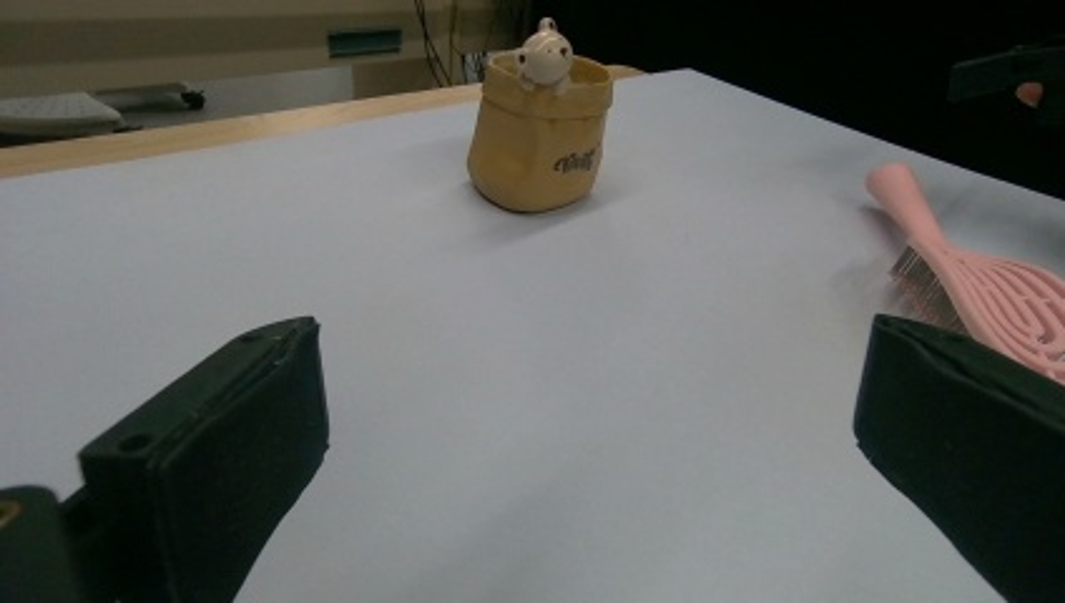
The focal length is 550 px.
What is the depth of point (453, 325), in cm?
24.7
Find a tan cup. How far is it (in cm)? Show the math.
Location: (533, 157)
Edges: (478, 119), (601, 144)
Size in pixels = sqrt((601 - 478)**2 + (144 - 119)**2) = 126 px
Real size ~ 7.5 cm
Distance from the camera = focal length * real size / size in pixels = 550 * 7.5 / 126 = 32.7 cm
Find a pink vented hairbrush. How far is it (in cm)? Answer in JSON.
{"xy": [985, 295], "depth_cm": 26.4}
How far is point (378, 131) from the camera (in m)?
0.410
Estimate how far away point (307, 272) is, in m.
0.264
